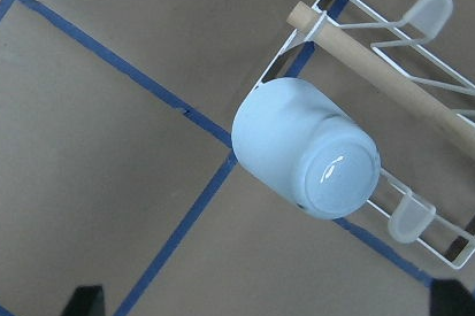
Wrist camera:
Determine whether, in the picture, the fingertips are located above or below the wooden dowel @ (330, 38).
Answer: below
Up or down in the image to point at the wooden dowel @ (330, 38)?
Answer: up
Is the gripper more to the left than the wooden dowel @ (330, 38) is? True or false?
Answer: true
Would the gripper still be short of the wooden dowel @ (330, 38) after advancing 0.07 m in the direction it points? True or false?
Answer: true
